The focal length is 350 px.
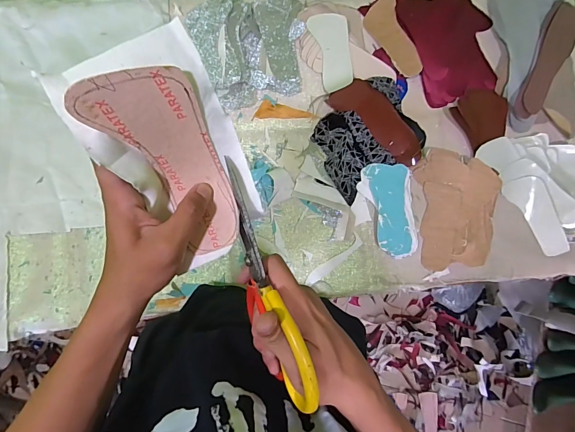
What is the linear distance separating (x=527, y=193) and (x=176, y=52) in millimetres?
695

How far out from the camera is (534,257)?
2.288 feet

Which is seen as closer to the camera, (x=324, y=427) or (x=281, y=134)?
(x=324, y=427)

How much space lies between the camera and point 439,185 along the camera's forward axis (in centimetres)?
67.7

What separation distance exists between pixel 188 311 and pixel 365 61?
1.812 feet

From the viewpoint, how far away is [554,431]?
1172 mm

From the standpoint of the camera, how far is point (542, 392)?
1.193 m

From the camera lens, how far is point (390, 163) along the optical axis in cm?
66.1

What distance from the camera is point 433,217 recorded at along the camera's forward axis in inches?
26.71

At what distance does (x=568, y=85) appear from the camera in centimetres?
70.1

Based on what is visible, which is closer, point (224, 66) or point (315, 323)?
point (315, 323)

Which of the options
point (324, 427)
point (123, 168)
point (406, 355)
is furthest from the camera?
point (406, 355)

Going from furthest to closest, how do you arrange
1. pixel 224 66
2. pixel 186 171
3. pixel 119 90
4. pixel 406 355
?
pixel 406 355, pixel 224 66, pixel 186 171, pixel 119 90

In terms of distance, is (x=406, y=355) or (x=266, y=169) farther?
(x=406, y=355)

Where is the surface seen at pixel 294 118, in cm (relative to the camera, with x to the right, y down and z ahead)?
(1.4, -18.9, 67.0)

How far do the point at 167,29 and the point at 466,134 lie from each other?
0.630 m

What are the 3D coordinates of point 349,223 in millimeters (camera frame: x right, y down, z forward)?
(119, 15, 664)

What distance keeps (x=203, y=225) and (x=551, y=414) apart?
145.1 cm

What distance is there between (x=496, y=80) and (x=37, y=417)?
0.864 meters

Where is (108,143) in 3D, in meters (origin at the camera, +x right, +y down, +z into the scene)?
(-0.121, -0.049, 0.233)

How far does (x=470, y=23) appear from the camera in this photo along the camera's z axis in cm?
70.2

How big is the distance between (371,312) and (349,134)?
37.82 inches

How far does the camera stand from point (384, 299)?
4.708 feet
